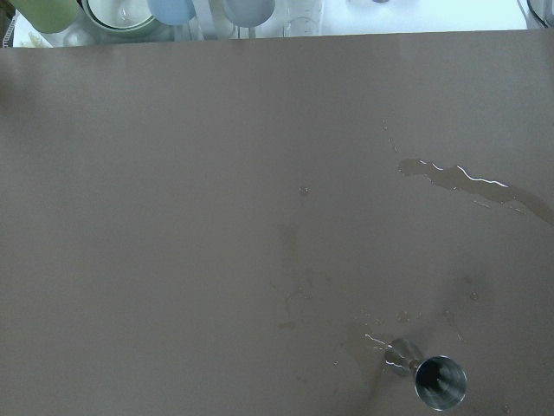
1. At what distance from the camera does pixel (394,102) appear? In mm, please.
521 millimetres.
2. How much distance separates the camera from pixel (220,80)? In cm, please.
52.9 centimetres.
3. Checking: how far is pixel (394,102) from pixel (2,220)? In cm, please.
52.1 centimetres.
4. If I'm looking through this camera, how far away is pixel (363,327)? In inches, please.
18.9 inches.
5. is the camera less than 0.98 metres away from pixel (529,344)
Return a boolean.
True
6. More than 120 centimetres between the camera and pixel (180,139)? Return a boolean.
False
